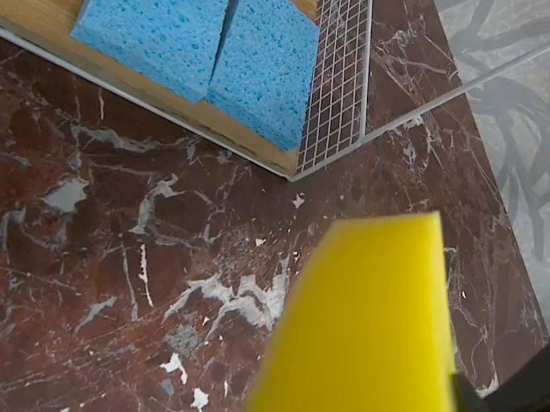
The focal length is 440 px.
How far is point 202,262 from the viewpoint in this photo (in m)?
0.293

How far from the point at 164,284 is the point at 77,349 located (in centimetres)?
5.0

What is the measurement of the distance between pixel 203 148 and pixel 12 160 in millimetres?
105

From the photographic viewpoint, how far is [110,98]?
0.927 ft

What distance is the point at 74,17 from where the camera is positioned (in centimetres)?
26.5

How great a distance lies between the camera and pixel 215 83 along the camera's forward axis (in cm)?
29.3

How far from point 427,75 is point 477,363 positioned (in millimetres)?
339

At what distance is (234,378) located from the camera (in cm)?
28.8

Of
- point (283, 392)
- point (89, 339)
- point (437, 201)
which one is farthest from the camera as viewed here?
point (437, 201)

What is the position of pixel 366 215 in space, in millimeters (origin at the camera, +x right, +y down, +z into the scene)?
(86, 8, 404)

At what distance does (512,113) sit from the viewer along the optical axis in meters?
0.650

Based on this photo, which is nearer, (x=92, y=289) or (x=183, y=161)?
(x=92, y=289)

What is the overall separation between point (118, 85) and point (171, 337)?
0.138 m

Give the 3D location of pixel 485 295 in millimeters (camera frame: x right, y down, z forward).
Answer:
(249, 100, 502)

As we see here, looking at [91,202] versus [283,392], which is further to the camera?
[91,202]

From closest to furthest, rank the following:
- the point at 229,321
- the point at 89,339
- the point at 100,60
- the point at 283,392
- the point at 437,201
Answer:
the point at 283,392
the point at 89,339
the point at 100,60
the point at 229,321
the point at 437,201

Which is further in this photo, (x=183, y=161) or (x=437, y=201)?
(x=437, y=201)

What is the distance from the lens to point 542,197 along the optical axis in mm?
636

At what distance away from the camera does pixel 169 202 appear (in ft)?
0.949

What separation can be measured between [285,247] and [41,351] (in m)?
0.153

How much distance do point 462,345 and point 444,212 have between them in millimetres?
135

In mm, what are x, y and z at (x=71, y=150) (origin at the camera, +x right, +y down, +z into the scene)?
(-105, -30, 263)

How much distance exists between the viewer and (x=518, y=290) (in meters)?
0.566
